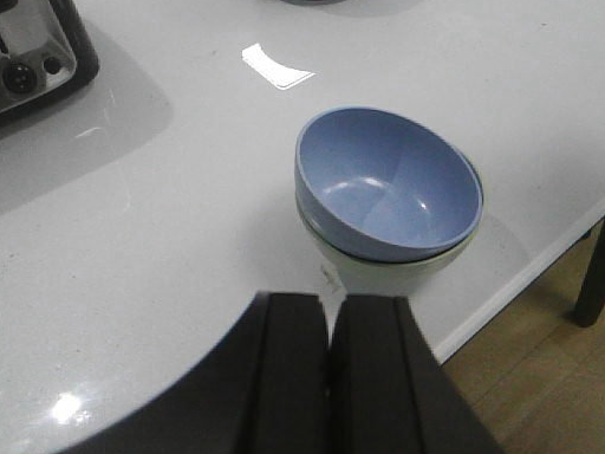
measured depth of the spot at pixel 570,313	127.4 cm
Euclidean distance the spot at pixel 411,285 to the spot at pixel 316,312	31.8 cm
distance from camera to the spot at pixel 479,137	51.1 cm
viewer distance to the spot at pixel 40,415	38.2 cm
